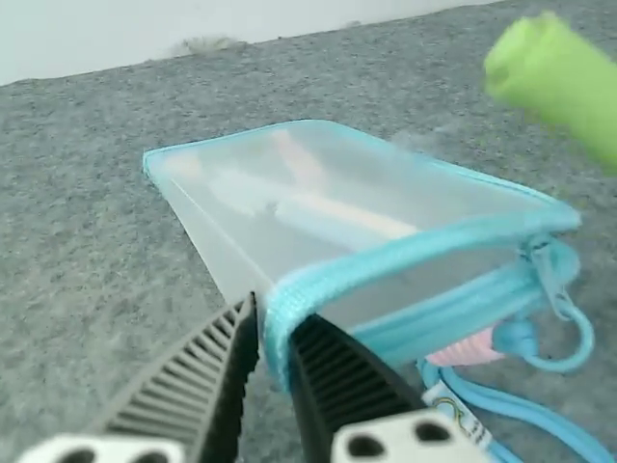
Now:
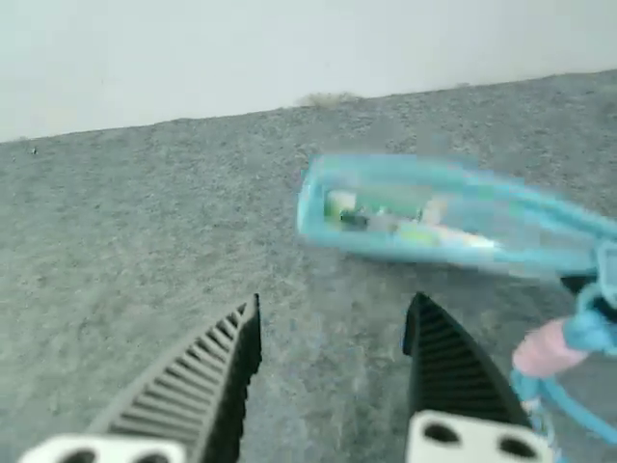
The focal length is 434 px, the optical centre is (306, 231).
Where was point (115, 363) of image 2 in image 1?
out of view
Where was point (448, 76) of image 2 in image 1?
[337, 14]
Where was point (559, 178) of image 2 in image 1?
[460, 107]
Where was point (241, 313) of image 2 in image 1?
on the gripper
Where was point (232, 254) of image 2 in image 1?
[90, 228]
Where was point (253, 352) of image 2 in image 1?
on the gripper
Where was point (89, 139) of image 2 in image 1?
out of view
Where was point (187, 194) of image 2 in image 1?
[31, 165]
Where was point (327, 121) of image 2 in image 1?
[206, 69]
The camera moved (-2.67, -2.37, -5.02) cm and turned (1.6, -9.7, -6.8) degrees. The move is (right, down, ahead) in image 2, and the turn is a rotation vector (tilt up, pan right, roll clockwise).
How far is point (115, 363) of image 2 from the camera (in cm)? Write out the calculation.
Match in image 1: out of view, so can't triangulate
Depth by eye ≈ 27.4 cm
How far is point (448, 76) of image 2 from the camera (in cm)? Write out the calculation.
Match in image 1: (337, 14)
Lens distortion: small
With the camera's turn undone = (337, 14) rotated by (-1.6, 9.7, 6.8) degrees = (437, 32)
Disparity in y = 32 − 76 = -44 px
Pixels from centre = 32 − 231 = -199 px
Depth = (focal length × move down − pixels from centre × move ahead) / disparity = (434 × (-2.37) − (-199) × (-5.02)) / (-44) = (-1028.58 − 998.98) / (-44) = -2027.56 / (-44) = 46.1 cm
